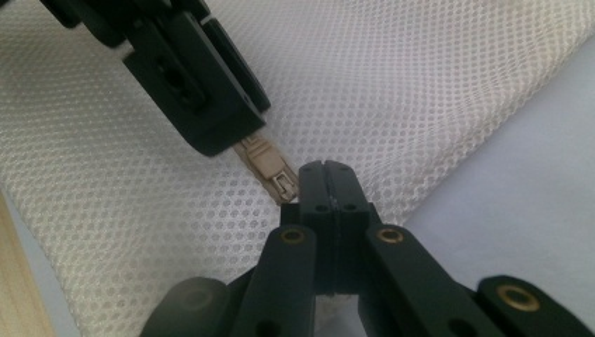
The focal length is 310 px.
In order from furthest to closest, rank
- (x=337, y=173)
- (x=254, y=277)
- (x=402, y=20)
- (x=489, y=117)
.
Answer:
(x=402, y=20), (x=489, y=117), (x=337, y=173), (x=254, y=277)

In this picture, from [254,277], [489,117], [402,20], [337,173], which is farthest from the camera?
[402,20]

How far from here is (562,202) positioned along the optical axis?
131mm

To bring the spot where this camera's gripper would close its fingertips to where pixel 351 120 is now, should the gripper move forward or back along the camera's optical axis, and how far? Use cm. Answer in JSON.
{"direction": "forward", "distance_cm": 2.6}

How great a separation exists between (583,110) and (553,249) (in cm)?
8.2

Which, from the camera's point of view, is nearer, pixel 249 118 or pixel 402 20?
pixel 249 118

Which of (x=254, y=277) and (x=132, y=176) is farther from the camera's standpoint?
(x=132, y=176)

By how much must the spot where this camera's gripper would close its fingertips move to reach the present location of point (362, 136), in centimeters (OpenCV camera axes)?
(2.0, -2.0, 2.2)

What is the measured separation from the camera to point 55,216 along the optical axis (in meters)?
0.109

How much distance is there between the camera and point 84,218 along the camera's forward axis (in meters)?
0.109

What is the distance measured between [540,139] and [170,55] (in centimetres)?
16.7

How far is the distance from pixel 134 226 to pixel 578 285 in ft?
0.543

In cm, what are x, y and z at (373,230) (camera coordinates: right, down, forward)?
(1.8, 1.5, 7.2)

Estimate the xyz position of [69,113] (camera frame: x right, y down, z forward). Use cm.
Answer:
(-11.4, -2.8, 15.1)

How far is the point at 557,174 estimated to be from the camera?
13.7cm

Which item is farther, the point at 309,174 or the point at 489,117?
the point at 489,117

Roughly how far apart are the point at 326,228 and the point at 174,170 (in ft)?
0.239

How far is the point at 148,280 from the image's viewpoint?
0.095 meters

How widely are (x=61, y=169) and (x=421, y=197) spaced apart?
14.4cm

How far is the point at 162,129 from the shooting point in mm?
138

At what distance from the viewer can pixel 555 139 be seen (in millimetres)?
146

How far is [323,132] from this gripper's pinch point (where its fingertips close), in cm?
3.2

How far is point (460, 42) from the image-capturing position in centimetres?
17.2

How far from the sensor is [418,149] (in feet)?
0.395

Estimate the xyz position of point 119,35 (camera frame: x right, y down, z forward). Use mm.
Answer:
(-57, -43, 97)

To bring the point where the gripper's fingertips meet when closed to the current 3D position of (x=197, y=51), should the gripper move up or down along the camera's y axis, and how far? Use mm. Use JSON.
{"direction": "up", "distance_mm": 45}

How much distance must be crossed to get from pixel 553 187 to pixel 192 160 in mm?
157
